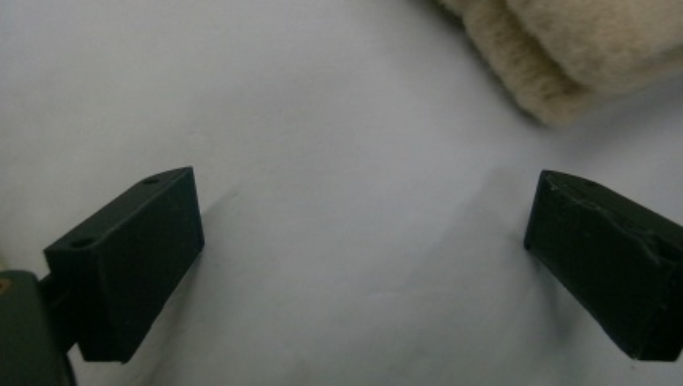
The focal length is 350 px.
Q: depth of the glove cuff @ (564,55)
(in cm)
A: The glove cuff @ (564,55) sits about 9.6 centimetres away.
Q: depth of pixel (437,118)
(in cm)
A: Pixel (437,118) sits about 11.6 centimetres away.
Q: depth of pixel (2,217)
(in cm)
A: Pixel (2,217) sits about 10.0 centimetres away.
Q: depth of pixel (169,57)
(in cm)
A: Pixel (169,57) sits about 12.4 centimetres away.
